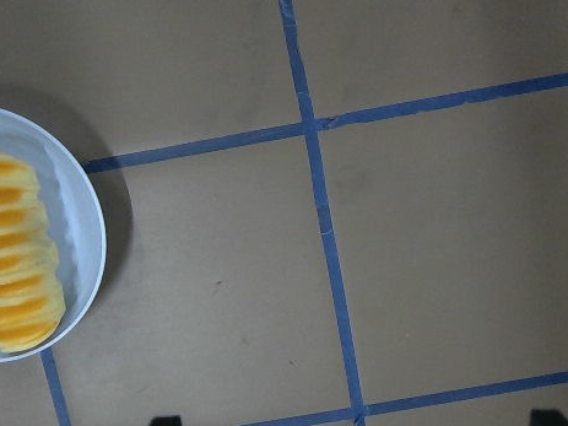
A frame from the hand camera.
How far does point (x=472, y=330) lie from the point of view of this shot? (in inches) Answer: The distance from the camera to point (x=472, y=330) is 18.1 in.
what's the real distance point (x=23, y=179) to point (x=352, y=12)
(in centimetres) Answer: The actual distance between point (x=23, y=179) and point (x=352, y=12) is close to 27.5 cm.
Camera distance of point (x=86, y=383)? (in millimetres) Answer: Measured from the camera, point (x=86, y=383) is 483 mm away.
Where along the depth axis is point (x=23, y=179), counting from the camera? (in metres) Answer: Measured from the camera, point (x=23, y=179) is 0.432 m away.
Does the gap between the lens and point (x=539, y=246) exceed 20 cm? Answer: yes
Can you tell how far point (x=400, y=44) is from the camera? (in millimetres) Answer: The range from the camera to point (x=400, y=44) is 431 mm.
